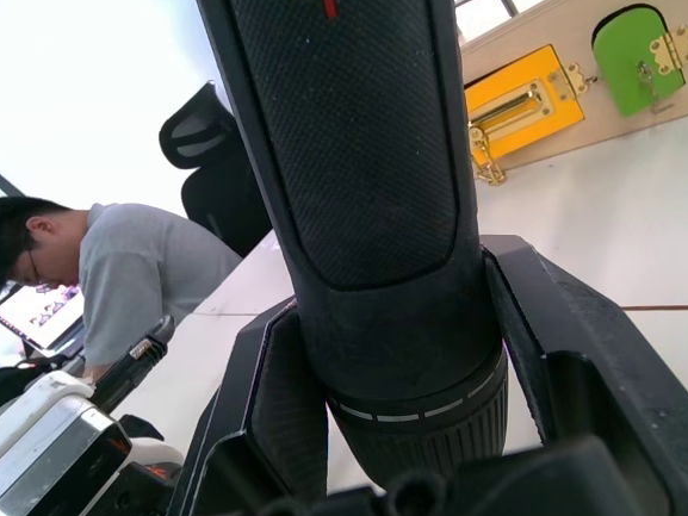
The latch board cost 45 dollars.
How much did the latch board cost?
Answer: 45 dollars
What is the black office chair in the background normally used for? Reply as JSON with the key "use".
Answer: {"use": "sitting on"}
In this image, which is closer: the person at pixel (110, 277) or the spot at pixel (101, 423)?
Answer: The spot at pixel (101, 423) is the nearer one.
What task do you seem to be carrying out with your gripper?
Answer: You seem to be gripping and holding a black, roughly cylindrical object with a ridged end.
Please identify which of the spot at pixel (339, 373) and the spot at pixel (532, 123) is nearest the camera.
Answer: The spot at pixel (339, 373), by the look of it.
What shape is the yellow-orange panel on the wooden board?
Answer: It is roughly rectangular.
